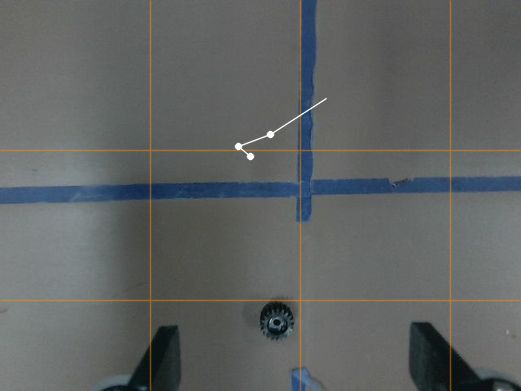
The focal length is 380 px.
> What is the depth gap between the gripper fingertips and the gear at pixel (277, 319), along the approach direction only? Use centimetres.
8.4
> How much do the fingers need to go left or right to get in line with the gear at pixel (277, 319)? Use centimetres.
left 0.4
